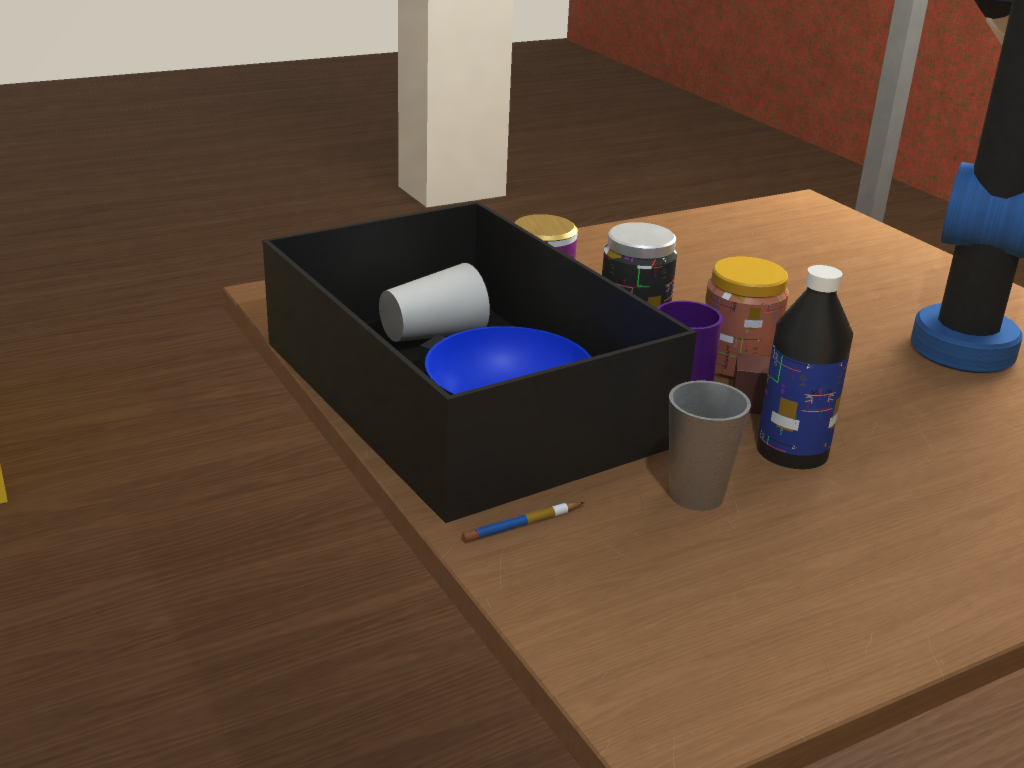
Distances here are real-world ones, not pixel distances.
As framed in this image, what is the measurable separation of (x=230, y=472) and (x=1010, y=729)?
1.542m

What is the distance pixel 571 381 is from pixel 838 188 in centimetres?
349.5

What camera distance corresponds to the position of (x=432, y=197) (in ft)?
12.707

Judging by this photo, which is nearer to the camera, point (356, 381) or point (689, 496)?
point (689, 496)

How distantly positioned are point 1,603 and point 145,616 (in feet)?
0.845

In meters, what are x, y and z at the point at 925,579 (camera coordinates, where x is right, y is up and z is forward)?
(0.335, -0.158, 0.956)

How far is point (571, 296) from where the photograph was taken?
3.990 ft

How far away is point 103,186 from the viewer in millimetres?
3934

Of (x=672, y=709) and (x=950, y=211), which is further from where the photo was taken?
(x=950, y=211)

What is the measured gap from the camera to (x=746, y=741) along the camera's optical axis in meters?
0.791

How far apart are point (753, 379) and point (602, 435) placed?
198 mm

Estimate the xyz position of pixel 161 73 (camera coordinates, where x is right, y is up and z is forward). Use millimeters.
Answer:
(-1555, 1378, 5235)

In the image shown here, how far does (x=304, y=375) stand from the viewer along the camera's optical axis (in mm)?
1201

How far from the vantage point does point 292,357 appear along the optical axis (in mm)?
1219

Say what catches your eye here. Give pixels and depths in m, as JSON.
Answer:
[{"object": "pen", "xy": [518, 521], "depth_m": 0.990}, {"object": "jar", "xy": [746, 307], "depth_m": 1.199}]

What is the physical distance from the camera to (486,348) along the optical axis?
120.6cm

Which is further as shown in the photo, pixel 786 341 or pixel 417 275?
pixel 417 275

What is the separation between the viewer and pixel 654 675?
84.3 cm
